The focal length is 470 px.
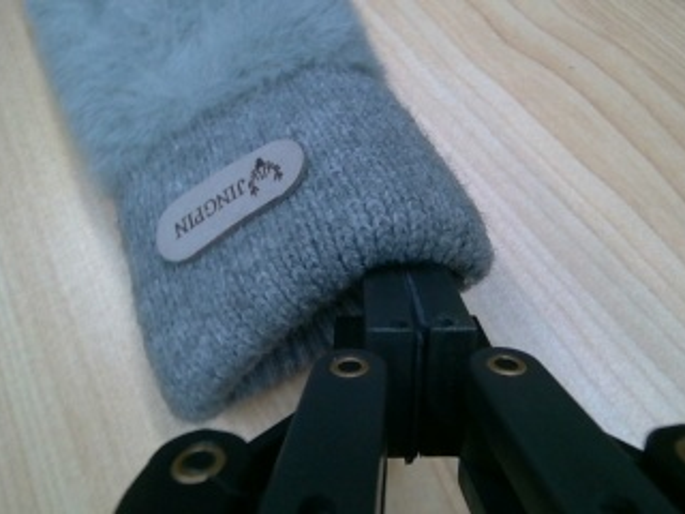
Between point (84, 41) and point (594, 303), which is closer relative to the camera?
point (594, 303)

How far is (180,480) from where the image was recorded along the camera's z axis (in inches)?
2.11

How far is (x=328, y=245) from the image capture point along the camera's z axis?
0.295 ft

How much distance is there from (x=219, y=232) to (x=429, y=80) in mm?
98

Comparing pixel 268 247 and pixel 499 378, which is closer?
pixel 499 378

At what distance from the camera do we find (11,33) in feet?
0.572

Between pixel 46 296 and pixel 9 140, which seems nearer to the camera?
pixel 46 296

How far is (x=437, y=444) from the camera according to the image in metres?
0.076

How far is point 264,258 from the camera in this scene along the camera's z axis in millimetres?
111

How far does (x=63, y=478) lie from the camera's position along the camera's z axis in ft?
0.378

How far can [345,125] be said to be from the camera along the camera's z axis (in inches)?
4.01

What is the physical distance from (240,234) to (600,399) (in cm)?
9.8

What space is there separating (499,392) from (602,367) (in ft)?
0.241

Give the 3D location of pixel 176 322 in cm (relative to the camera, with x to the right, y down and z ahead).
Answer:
(-3.4, 1.3, 9.7)

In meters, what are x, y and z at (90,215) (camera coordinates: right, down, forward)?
(-0.076, -0.013, 0.143)

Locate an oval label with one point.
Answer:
(230, 200)

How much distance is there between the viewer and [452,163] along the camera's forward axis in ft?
0.472

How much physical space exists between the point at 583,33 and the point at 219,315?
0.518 ft
